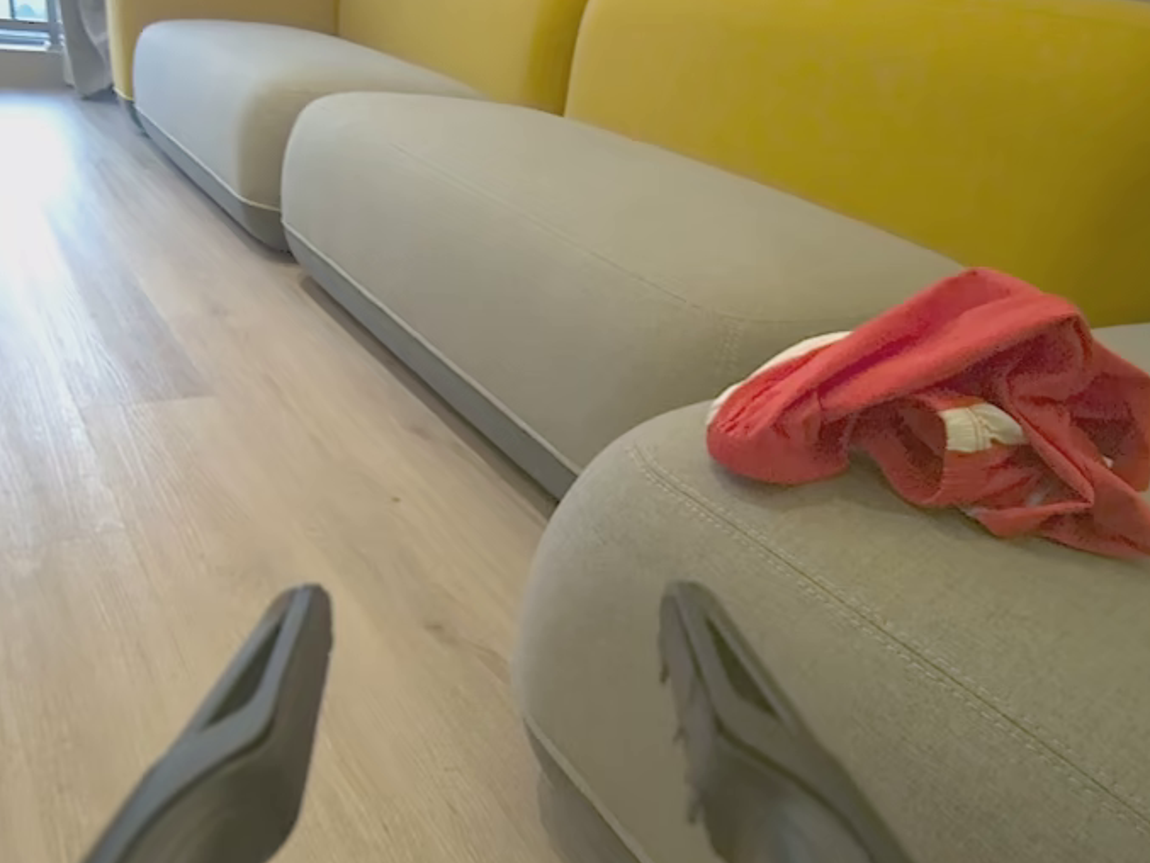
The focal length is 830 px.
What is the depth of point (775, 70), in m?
1.316
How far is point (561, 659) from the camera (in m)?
0.555
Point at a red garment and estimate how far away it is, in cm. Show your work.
Location: (987, 342)
Endpoints: (938, 505), (993, 272)
Size in pixels = √((993 - 938)² + (505 - 272)²) = 239 px
Physical size ≈ 12.0 cm
Distance from the camera = focal length · physical size / size in pixels = 830 · 12.0 / 239 = 41.7 cm
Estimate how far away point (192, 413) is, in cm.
115.4
